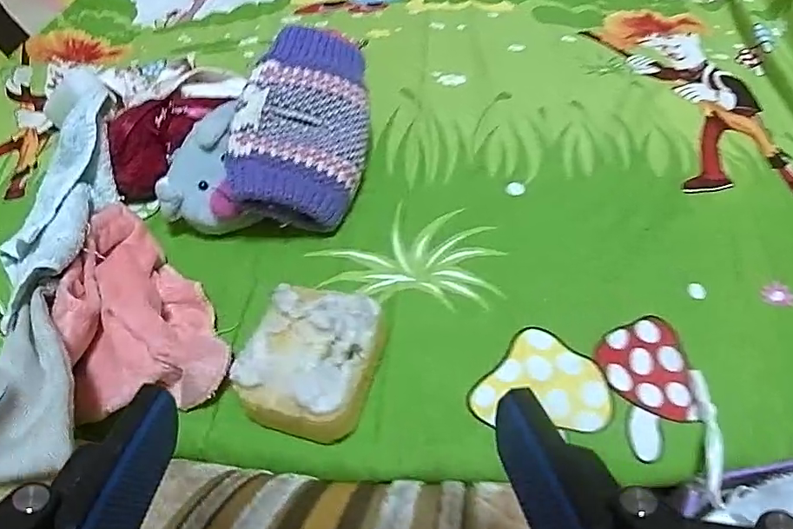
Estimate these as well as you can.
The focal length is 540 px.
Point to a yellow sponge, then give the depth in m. (317, 356), 0.221 meters
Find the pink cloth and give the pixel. (134, 316)
